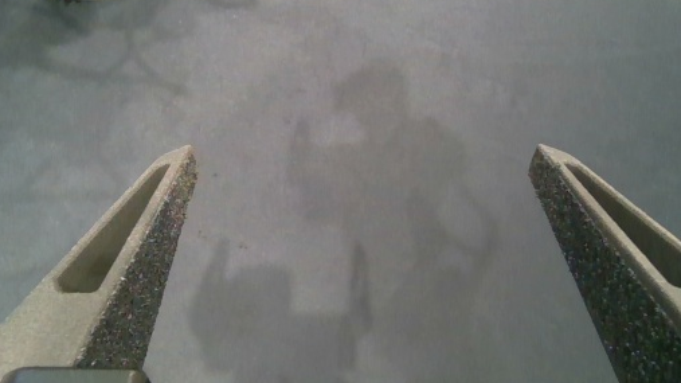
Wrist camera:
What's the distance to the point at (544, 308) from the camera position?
36.2cm
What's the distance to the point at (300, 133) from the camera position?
34.6cm
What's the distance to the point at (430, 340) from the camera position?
34.2cm
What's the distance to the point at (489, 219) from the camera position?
36.4cm
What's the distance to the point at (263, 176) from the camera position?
33.6cm
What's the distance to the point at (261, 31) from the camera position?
35.3cm
